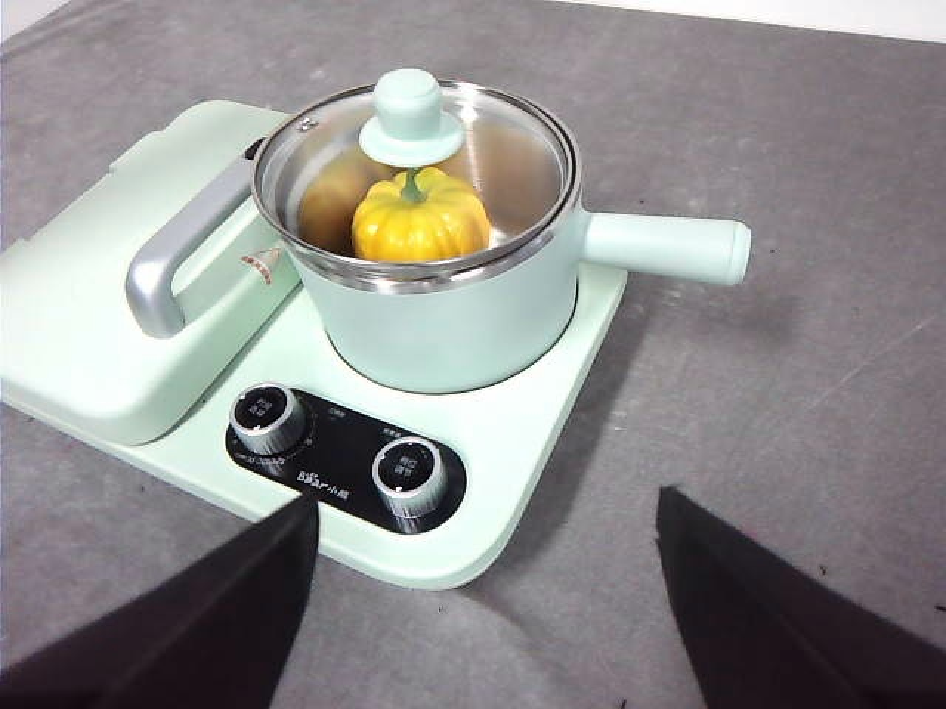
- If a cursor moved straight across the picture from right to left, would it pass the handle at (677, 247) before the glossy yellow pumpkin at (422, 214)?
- yes
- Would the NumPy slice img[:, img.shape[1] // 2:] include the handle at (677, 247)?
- yes
